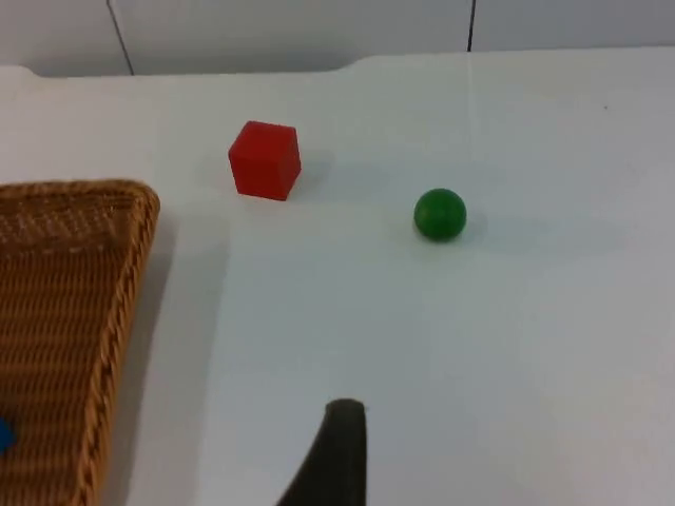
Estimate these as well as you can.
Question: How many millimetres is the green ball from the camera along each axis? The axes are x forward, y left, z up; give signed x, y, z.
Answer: (519, -83, 51)

